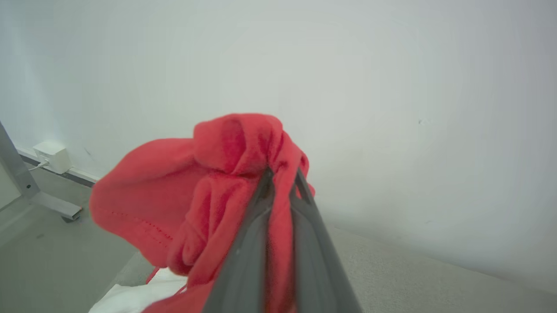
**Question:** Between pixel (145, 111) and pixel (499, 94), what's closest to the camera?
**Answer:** pixel (499, 94)

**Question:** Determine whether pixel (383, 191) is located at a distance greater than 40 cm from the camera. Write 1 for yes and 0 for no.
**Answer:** 1

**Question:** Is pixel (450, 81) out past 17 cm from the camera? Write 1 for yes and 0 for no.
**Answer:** 1

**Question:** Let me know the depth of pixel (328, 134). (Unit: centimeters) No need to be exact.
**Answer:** 49

